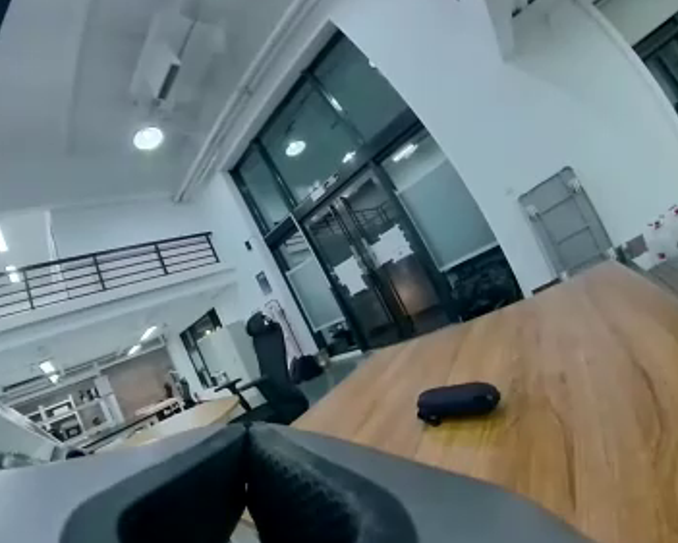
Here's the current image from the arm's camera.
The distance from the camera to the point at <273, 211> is 499 centimeters.
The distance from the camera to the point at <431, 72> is 298 centimeters.
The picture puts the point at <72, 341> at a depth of 304 centimeters.
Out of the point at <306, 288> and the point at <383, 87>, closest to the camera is the point at <383, 87>.
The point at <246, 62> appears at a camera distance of 366 centimeters.
